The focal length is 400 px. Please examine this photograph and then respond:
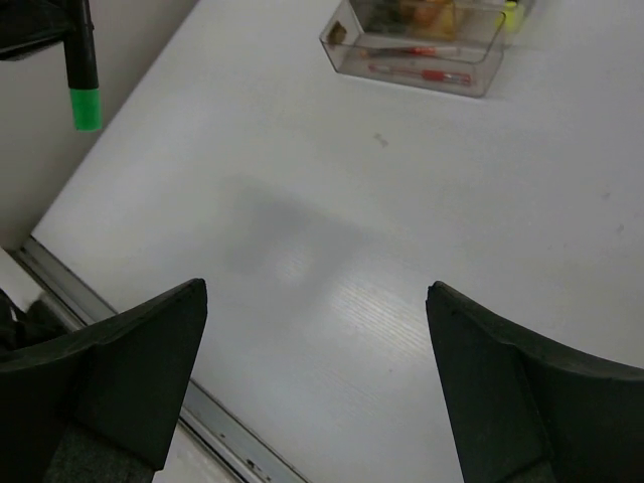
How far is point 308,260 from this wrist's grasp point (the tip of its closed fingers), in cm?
34.7

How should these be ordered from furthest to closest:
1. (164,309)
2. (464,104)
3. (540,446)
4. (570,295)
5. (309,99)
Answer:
(309,99) > (464,104) > (570,295) > (164,309) > (540,446)

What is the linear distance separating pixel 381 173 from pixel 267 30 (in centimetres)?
39.0

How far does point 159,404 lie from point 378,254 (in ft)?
1.217

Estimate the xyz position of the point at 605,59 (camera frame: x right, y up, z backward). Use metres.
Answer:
(0.317, 0.207, -0.451)

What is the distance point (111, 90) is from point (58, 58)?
102mm

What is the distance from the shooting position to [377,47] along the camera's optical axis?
584 mm

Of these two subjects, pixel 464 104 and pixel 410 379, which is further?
pixel 464 104

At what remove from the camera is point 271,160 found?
0.579 metres

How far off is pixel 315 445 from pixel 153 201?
17.69 inches

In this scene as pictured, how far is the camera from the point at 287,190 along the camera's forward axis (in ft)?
1.796

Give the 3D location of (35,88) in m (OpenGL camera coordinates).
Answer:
(-0.526, 0.268, -0.696)

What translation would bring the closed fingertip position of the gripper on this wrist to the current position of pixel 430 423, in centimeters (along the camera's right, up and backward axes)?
(10.2, -16.0, -23.1)

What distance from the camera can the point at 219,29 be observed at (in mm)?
752

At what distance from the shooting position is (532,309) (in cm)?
38.4

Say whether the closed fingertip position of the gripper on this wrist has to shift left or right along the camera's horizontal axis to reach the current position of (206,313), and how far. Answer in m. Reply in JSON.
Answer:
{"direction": "left", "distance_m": 0.042}

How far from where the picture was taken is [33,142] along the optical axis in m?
0.723

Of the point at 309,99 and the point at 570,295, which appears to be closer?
the point at 570,295

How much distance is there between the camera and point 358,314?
1.463ft

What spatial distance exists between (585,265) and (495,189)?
0.119 m

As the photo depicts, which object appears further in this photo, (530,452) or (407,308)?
(407,308)

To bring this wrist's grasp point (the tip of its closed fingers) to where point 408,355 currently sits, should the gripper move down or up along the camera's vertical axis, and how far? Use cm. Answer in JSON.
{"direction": "down", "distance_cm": 10.3}

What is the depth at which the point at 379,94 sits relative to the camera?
0.552m

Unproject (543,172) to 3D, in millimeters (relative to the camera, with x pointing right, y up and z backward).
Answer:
(233, 72, -429)

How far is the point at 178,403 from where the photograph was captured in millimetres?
123

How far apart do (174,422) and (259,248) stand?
414mm

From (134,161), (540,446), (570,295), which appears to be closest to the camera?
(540,446)
